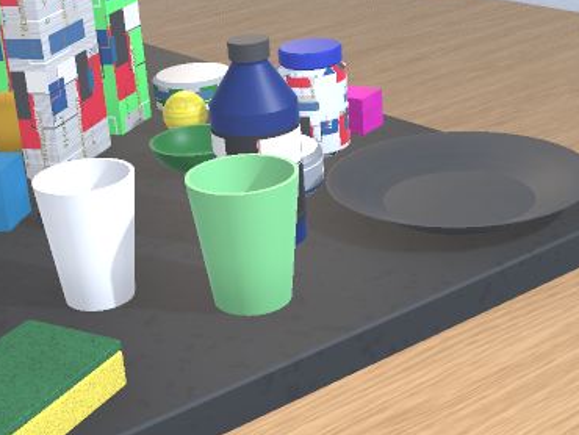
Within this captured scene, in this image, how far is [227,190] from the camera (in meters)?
0.763

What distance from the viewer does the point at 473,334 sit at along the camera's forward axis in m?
2.156

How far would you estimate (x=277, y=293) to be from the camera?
2.420 feet

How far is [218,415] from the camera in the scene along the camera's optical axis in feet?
2.161

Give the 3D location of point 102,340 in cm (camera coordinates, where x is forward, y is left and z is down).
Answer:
(65.7, 10.9, 7.1)

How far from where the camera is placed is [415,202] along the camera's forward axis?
88.4 centimetres

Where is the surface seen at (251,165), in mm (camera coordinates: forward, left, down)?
(760, 26, -35)

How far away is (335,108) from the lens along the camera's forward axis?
98.6 centimetres

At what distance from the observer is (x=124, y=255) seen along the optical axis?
75.3 cm

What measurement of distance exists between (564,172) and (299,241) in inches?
8.58

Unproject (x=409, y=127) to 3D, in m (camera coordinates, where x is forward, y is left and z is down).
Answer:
(1.063, -0.112, -0.084)

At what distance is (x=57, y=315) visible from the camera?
758 mm

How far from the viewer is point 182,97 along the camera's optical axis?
106.7cm

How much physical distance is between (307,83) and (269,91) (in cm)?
18.3
